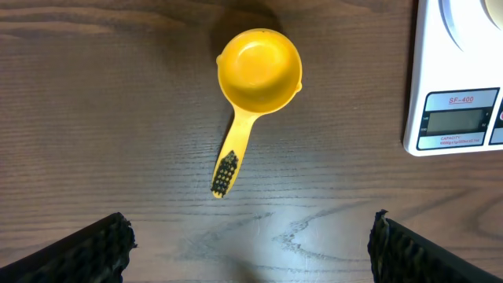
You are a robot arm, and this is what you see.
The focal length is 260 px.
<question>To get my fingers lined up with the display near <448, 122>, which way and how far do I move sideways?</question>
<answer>17.8cm to the right</answer>
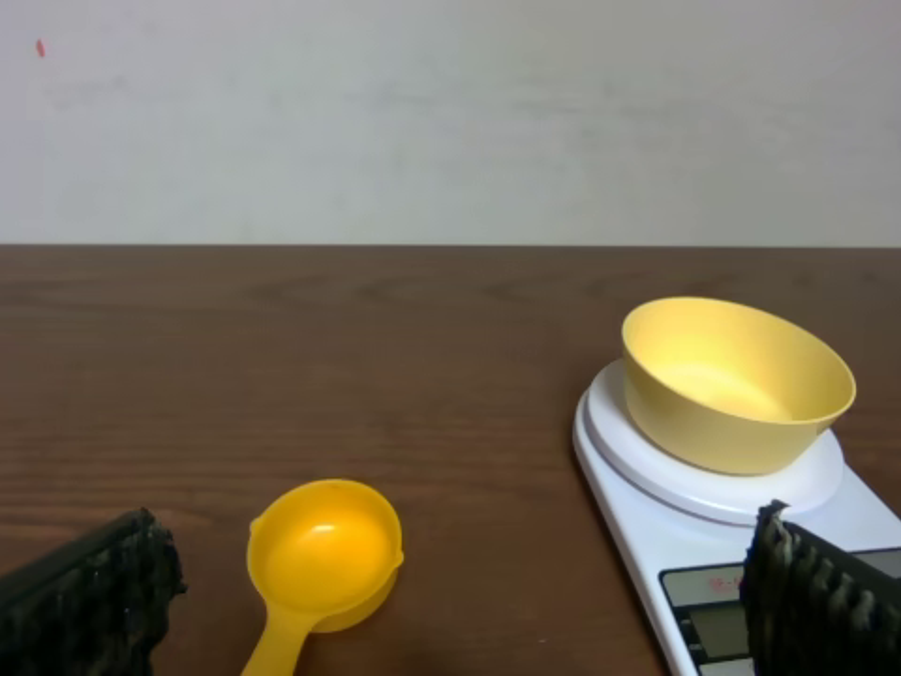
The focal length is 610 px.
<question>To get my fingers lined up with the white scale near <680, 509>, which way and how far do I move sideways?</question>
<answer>10.6cm to the right</answer>
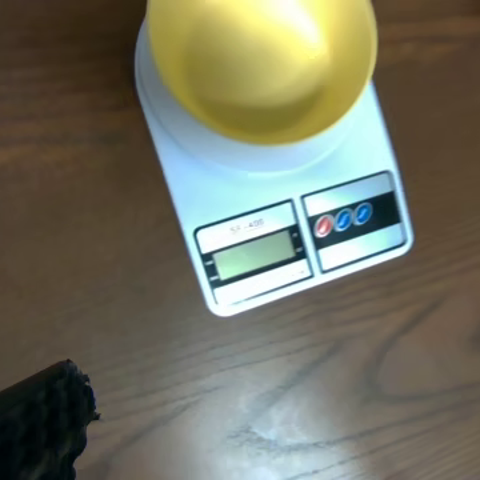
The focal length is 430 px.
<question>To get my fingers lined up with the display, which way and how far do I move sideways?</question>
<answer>2.0cm to the left</answer>
